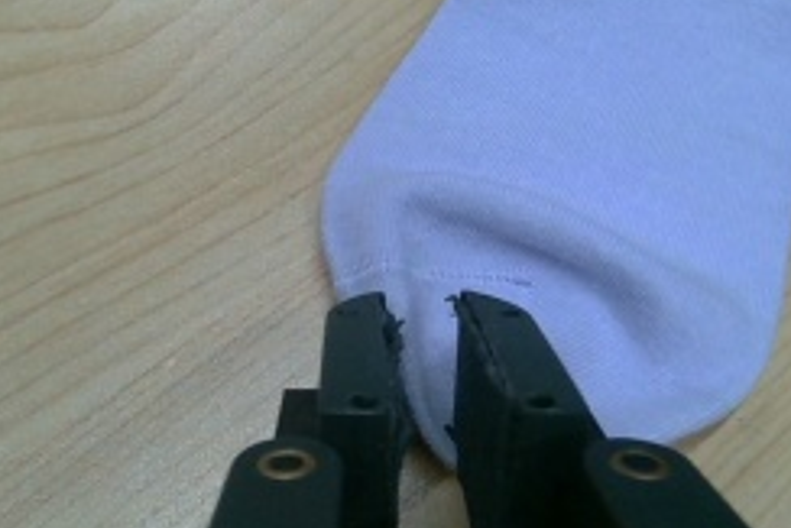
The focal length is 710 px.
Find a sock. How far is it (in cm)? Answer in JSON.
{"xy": [565, 173], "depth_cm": 12.0}
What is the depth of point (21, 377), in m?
0.110
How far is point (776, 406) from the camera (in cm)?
11.9
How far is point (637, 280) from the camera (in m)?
0.104
